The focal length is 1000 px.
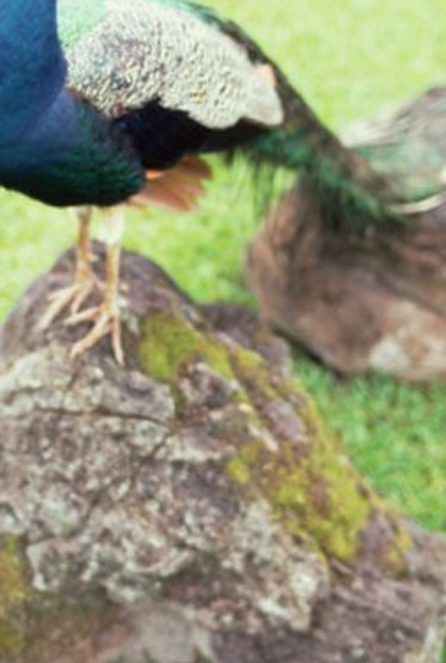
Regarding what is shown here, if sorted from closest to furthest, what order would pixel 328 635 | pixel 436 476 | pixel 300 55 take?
pixel 328 635, pixel 436 476, pixel 300 55

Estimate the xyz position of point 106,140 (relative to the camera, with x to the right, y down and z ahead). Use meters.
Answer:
(-0.26, -0.43, 2.21)

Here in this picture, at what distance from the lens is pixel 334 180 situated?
3.14 metres

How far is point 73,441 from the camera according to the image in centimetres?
248

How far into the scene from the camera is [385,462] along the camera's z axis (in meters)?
3.41

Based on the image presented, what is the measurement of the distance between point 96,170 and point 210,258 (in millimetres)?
2018

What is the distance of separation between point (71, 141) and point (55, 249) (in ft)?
7.19

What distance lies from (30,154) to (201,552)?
1.05 m

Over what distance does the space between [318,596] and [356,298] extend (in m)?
1.45

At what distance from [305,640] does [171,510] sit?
45 centimetres

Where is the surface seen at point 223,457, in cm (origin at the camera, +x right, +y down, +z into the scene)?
(0, 31, 249)

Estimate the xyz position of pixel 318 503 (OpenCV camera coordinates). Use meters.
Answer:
(0.24, 0.43, 2.55)

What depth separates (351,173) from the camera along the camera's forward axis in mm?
3205

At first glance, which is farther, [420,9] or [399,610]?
[420,9]

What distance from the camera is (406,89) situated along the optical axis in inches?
206

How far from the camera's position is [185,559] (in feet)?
8.11

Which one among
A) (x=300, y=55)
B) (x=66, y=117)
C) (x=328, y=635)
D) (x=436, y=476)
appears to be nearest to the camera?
(x=66, y=117)

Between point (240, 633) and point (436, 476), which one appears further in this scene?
point (436, 476)

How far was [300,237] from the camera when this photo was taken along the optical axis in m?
3.63

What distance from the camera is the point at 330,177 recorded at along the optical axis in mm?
3117

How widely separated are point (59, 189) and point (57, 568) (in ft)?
3.12

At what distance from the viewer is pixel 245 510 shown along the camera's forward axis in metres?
2.45

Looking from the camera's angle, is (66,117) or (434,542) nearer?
(66,117)
